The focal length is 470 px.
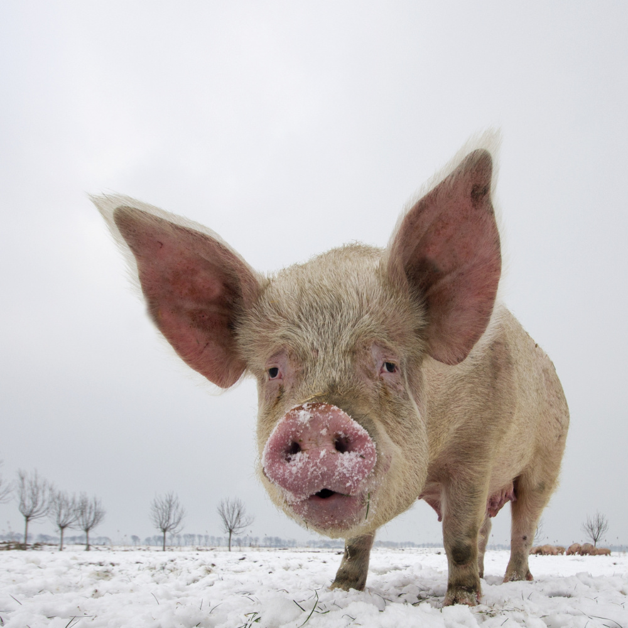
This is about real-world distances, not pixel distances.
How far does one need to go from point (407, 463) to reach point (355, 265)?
4.48 feet

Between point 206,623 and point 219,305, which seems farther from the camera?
point 219,305

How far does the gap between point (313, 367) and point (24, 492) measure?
122ft

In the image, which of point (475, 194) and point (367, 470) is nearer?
point (367, 470)

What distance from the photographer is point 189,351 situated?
137 inches

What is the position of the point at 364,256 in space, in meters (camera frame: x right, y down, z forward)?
(0.40, -0.46, 3.75)

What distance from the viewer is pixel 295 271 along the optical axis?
345cm

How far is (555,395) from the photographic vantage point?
18.1 feet

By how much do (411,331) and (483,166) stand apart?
1075mm

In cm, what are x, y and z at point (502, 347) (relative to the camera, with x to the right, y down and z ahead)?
(159, 28, 397)

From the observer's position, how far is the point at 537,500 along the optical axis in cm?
523

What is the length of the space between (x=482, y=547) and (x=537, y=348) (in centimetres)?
278

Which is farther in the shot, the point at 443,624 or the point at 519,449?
the point at 519,449

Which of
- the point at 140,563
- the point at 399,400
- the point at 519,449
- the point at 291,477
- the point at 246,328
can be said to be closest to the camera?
the point at 291,477

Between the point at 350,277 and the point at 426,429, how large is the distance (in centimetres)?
109

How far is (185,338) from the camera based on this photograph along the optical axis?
3.45m

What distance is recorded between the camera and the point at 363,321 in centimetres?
280

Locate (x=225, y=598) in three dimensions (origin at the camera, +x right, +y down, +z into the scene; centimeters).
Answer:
(-68, 220, 365)

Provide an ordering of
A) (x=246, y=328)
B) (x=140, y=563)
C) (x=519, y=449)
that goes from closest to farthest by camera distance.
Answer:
(x=246, y=328) < (x=519, y=449) < (x=140, y=563)

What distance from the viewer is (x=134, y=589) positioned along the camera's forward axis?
4473 mm

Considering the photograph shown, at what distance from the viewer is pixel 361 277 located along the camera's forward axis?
3109 mm

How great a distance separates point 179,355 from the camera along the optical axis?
3.48 m

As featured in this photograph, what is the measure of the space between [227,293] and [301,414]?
1.57 m
